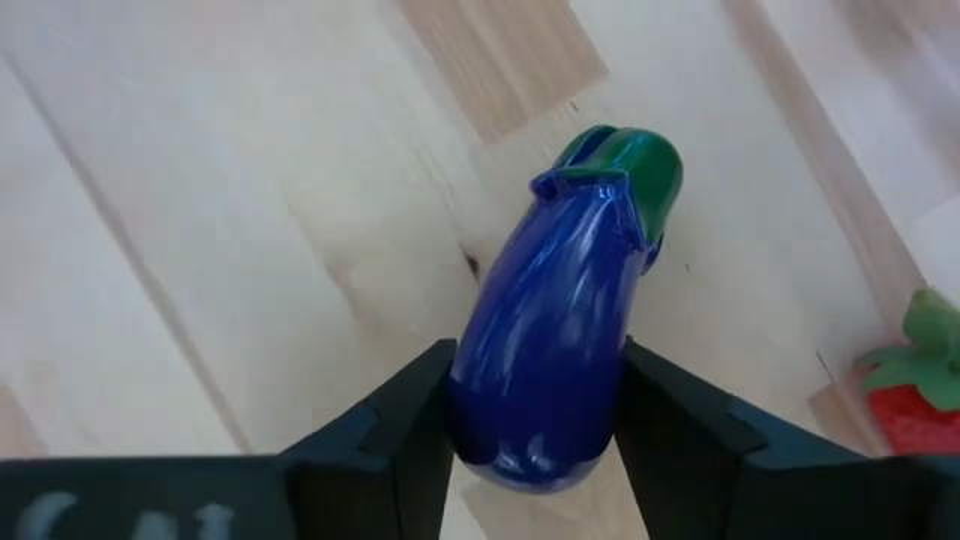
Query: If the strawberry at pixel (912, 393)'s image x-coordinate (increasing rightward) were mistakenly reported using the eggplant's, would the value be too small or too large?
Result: Too small.
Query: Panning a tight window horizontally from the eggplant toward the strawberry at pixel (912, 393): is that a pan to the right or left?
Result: Right.
